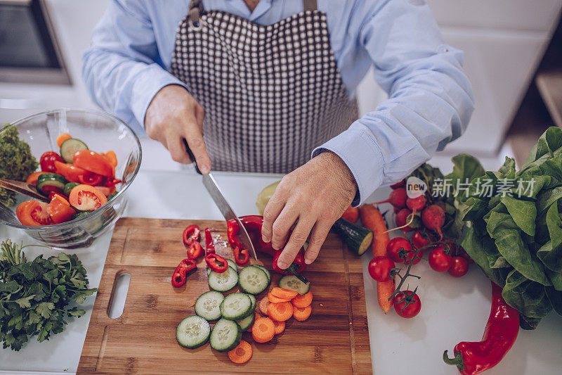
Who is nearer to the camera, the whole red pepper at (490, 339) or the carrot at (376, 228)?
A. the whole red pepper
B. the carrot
A
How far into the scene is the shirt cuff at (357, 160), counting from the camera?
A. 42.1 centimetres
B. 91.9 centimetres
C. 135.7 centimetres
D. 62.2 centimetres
D
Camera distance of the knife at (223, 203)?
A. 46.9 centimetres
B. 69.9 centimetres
B
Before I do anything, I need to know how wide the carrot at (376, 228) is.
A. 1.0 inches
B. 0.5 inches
A
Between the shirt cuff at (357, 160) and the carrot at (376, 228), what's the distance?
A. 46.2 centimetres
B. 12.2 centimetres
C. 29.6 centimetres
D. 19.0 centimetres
B
